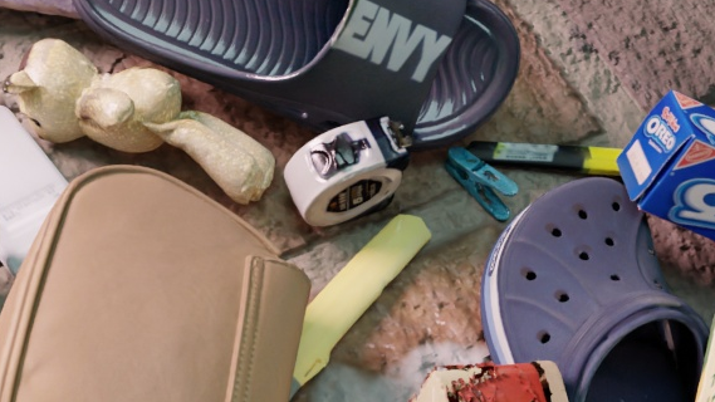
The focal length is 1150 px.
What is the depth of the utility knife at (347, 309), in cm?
65.1
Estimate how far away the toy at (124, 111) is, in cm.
66.0
